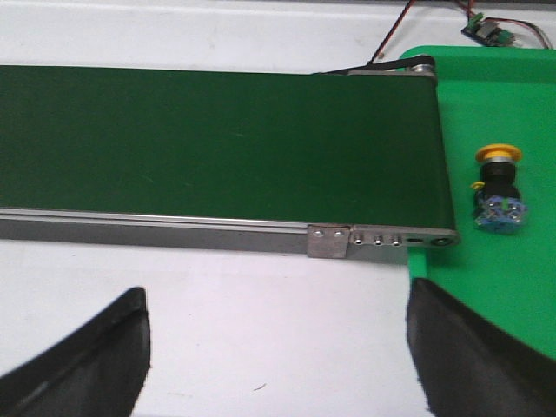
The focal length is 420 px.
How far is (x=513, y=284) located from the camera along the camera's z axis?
347 mm

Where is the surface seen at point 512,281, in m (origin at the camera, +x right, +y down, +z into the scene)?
(0.187, 0.067, 0.348)

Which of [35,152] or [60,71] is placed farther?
[60,71]

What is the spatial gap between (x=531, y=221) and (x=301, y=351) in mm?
228

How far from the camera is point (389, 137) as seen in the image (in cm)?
34.7

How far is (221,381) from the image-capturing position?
33.0 centimetres

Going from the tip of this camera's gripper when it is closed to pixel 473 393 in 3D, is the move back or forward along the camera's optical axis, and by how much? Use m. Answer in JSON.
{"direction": "back", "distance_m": 0.034}

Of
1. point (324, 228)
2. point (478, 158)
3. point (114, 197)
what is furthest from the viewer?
point (478, 158)

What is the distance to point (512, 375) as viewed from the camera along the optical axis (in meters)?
0.07

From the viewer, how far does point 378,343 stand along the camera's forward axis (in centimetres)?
33.6

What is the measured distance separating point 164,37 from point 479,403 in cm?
51.5

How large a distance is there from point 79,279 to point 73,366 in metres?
0.34

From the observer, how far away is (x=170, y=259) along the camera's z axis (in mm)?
381

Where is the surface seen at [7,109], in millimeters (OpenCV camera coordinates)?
(-242, -79, 379)

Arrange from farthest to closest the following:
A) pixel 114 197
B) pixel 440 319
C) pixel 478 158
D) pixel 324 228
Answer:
1. pixel 478 158
2. pixel 114 197
3. pixel 324 228
4. pixel 440 319

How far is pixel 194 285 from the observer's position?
0.37 metres

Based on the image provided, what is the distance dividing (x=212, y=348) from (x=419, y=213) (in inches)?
7.61

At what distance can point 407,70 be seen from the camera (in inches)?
14.96

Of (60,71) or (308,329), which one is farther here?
(60,71)

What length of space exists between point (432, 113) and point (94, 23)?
416 millimetres

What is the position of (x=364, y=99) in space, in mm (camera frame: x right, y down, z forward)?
(71, -86, 366)

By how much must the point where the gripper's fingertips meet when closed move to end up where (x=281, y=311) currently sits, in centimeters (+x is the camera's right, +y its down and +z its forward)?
(0.0, 6.1, 23.5)

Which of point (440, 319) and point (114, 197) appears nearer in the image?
point (440, 319)

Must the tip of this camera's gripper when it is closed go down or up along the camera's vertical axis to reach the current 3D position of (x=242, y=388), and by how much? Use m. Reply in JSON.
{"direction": "down", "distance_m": 0.113}

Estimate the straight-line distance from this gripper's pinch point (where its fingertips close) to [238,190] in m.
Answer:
0.22

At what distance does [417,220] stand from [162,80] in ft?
0.83

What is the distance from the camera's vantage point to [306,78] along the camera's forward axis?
14.98 inches
